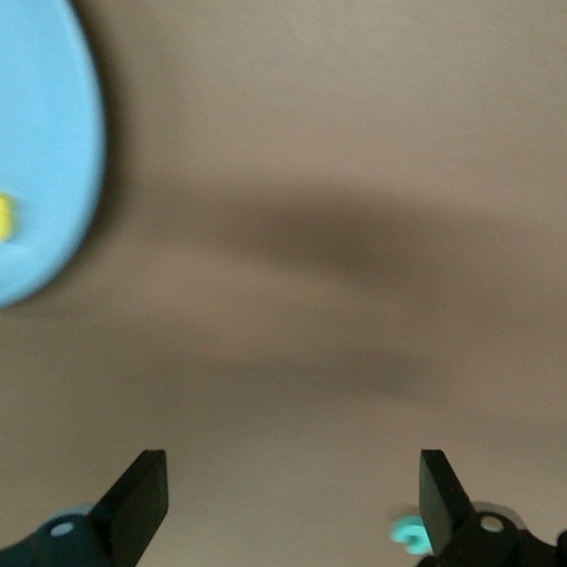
Is the blue plate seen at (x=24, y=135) right of the gripper or left of it?
Left
Estimate the distance between the camera and the blue plate. I need it in centimetres.
21.0 cm
wrist view, fingers at the blue plate, up or down?
Up
